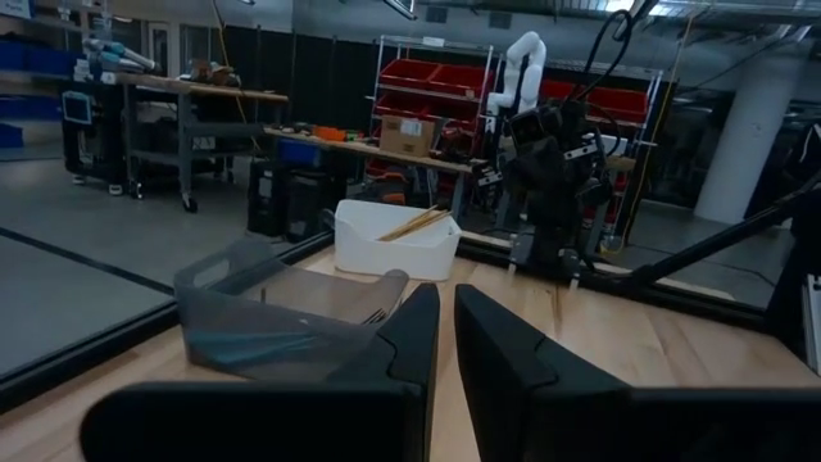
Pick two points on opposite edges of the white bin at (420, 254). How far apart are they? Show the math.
Actual size ~ 18.1 cm
Edges: (335, 234), (455, 248)
Size in the image = sqrt((455 - 335)**2 + (248 - 234)**2) = 121 px
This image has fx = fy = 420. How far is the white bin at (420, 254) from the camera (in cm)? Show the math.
Distance = focal length * actual size / size in the image = 420 * 18.1 / 121 = 62.8 cm
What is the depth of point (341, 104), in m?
4.422
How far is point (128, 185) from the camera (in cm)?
340.9
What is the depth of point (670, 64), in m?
4.361
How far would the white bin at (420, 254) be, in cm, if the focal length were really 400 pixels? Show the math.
Distance = focal length * actual size / size in the image = 400 * 18.1 / 121 = 59.8 cm
